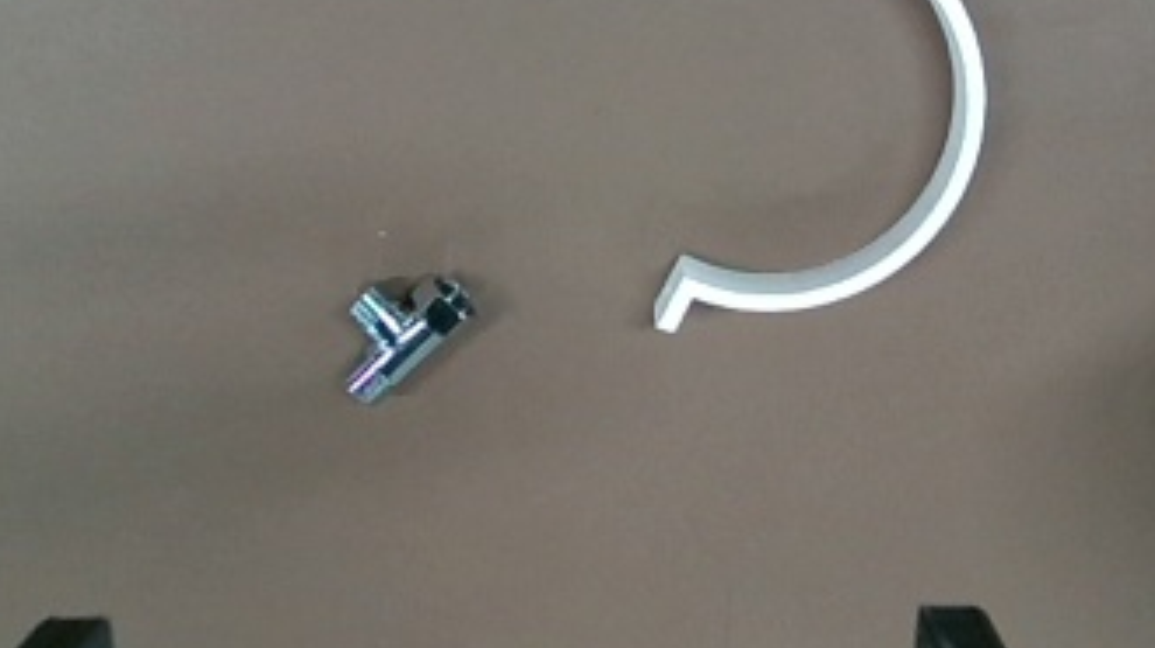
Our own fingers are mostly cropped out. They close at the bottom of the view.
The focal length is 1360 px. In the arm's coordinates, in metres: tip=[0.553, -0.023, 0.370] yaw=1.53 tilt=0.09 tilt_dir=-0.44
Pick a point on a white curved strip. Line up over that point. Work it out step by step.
White curved strip: at (694, 281)
Where the gripper would land: (617, 125)
Offset right in the picture ≈ 0.029 m
Offset up in the picture ≈ -0.059 m
Picture right, in the arm's axes = (cos(yaw), sin(yaw)) = (cos(1.53), sin(1.53)) = (0.041, 0.999)
Picture up, in the arm's axes = (-sin(yaw), cos(yaw)) = (-0.999, 0.041)
Move = offset right × picture right + offset up × picture up = 0.029 × (0.041, 0.999) + (-0.059) × (-0.999, 0.041) = (0.060, 0.027) m
New position = tip + move = (0.553, -0.023) + (0.060, 0.027) = (0.613, 0.004) m
Distance to move = √(0.060² + 0.027²) = 0.066 m
Lined up already (within 0.02 m)? 0.066 ≥ 0.02, so no
